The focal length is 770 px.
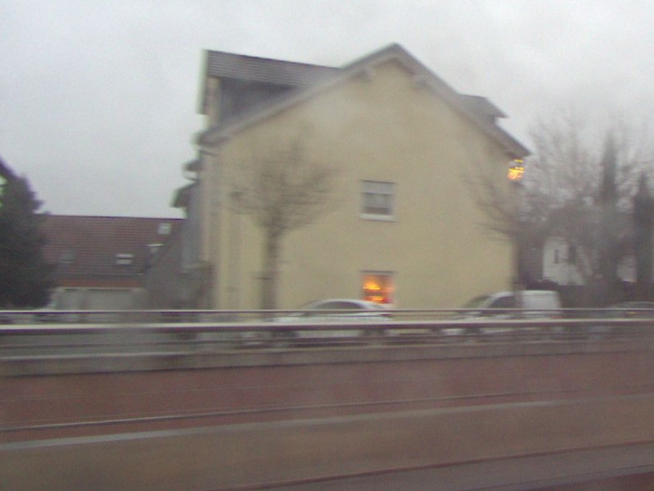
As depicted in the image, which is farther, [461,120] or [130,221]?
[130,221]

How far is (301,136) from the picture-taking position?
2489 centimetres

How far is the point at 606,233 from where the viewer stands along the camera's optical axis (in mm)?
30197

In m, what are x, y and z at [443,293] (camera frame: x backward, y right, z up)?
(-25.98, 3.97, -1.56)

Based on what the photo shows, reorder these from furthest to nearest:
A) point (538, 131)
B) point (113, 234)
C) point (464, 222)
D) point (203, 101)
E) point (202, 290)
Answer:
point (113, 234)
point (538, 131)
point (203, 101)
point (464, 222)
point (202, 290)

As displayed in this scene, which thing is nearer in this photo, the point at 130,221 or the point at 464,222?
the point at 464,222

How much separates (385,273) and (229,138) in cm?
632

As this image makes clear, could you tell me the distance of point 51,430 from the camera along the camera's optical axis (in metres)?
12.6

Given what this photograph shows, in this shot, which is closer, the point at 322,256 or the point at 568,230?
the point at 322,256

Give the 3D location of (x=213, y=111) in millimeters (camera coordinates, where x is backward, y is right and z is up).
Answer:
(-25351, -3399, 4005)

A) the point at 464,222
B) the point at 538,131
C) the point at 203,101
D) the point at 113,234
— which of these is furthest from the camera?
the point at 113,234

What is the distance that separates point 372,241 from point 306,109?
177 inches

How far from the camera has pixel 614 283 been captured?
98.4ft

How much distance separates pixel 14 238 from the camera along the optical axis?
48.5 metres

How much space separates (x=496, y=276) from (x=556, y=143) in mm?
9228

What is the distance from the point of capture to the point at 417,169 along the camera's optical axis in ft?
85.2

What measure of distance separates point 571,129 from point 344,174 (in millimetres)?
12269

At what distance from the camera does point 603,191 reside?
99.6 ft

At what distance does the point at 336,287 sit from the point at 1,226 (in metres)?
29.8

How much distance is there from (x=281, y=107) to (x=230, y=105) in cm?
165

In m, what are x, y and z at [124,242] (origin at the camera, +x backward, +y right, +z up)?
(-67.98, -16.28, 0.15)

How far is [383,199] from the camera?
1011 inches

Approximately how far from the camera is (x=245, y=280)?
24.2 meters
